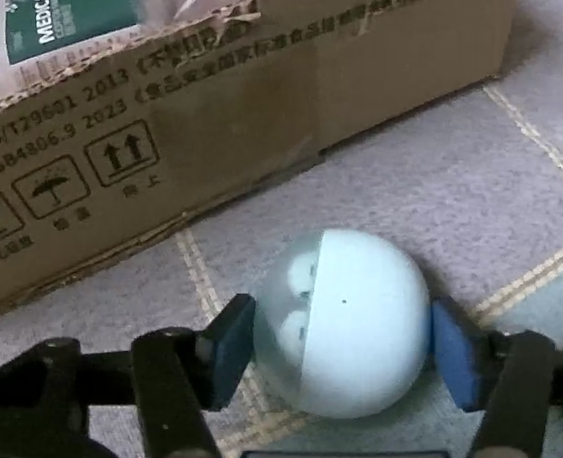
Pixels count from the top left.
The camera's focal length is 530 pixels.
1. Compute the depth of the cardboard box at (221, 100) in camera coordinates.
Around 155 mm.
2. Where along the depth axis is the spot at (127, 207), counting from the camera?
Somewhere near 168 mm.
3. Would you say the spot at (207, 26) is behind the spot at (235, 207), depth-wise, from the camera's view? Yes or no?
No.
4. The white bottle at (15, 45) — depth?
Maybe 168 mm.
